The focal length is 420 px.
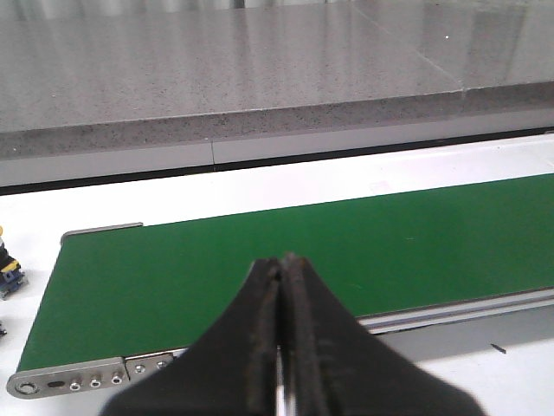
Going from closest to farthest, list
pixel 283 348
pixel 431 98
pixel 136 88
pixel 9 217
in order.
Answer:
pixel 283 348 → pixel 9 217 → pixel 431 98 → pixel 136 88

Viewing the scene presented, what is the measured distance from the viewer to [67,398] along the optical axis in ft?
1.161

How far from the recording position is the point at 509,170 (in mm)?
615

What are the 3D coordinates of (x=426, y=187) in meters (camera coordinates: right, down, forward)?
(0.205, -0.002, 0.587)

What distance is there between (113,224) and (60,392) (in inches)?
10.20

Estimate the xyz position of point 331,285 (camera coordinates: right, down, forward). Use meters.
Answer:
(0.046, 0.082, 0.359)

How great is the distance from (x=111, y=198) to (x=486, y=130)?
0.576m

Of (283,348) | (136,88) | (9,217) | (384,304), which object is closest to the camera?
(283,348)

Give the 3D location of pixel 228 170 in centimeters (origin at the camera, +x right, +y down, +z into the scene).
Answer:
(-7.6, -2.8, 64.8)

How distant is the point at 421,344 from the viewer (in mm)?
387

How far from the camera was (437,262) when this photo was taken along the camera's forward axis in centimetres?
37.6

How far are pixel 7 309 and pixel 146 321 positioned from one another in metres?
0.199

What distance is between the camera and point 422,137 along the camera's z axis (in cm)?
66.6

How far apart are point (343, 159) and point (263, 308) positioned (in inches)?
22.89

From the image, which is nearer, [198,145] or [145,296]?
[145,296]

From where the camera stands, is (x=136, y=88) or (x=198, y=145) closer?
(x=198, y=145)

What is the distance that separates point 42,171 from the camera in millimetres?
600

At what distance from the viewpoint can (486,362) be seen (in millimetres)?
369

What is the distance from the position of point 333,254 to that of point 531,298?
0.535ft

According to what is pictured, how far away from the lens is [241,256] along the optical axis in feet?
1.291

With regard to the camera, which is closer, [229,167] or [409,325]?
[409,325]

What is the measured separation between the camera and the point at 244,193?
0.588 m

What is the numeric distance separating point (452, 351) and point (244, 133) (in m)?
0.377
